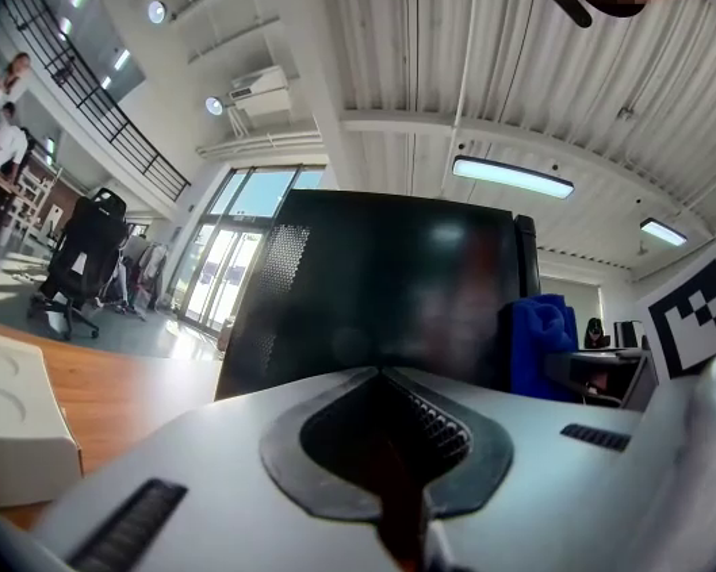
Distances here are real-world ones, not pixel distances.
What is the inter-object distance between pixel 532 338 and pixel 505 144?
6.585ft

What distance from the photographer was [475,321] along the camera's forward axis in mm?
203

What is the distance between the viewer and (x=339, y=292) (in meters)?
0.243

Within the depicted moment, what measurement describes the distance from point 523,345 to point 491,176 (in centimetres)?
197.2

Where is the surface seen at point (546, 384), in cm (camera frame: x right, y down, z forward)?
(17.6, 10.0, 14.1)

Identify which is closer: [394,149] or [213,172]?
[394,149]

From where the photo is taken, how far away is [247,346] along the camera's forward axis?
244 millimetres

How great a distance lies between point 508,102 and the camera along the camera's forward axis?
1.029 meters

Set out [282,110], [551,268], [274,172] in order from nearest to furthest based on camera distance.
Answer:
[551,268] < [282,110] < [274,172]

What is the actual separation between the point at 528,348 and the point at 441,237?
0.528 feet

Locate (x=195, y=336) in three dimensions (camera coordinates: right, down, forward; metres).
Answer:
(-3.395, 1.089, 3.723)

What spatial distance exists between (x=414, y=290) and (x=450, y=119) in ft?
6.282

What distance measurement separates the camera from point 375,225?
0.261m

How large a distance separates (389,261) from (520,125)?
217.7 centimetres

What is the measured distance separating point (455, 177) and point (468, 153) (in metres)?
0.381

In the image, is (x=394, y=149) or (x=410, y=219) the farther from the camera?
(x=394, y=149)

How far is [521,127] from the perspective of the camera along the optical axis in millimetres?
1184

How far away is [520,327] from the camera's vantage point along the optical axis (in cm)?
16.9

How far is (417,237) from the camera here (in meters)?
0.245

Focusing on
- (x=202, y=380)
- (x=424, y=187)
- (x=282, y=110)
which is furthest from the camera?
(x=282, y=110)

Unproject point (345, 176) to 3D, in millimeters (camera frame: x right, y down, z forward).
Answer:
(-155, -1234, 2125)

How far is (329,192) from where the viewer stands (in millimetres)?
295

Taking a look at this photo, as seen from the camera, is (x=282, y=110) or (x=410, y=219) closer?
(x=410, y=219)
